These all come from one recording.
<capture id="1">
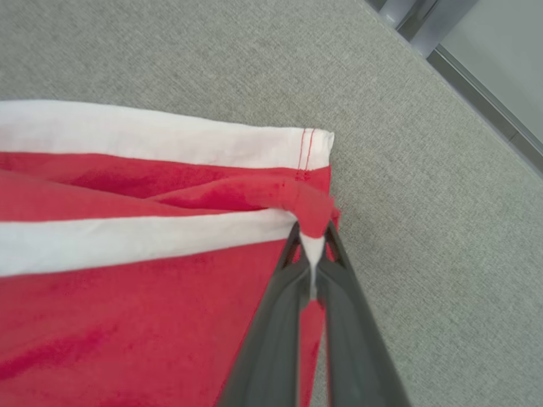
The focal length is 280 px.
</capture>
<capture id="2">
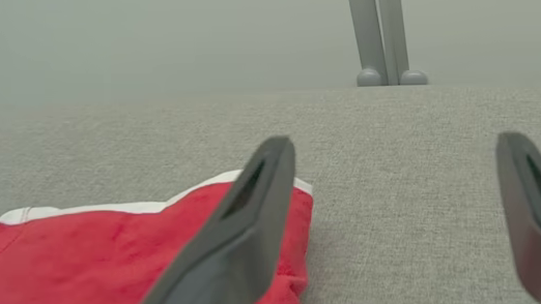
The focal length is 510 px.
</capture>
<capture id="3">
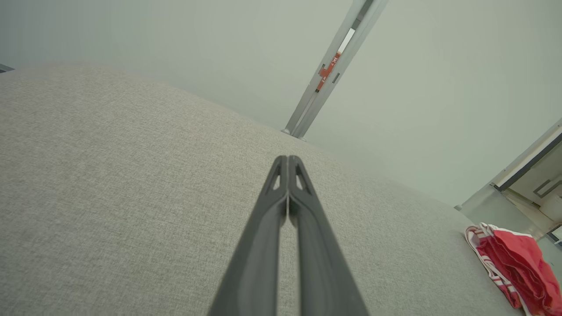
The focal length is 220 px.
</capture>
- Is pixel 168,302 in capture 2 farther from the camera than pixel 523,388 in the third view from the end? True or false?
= False
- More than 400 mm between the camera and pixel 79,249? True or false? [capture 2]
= False
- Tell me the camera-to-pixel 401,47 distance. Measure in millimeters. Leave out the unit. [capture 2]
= 720
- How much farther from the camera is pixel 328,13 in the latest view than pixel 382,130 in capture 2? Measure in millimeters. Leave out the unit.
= 251
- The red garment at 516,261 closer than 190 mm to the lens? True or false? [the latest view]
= False
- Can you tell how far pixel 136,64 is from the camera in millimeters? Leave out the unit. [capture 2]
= 924
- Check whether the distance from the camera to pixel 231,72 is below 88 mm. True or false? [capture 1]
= False
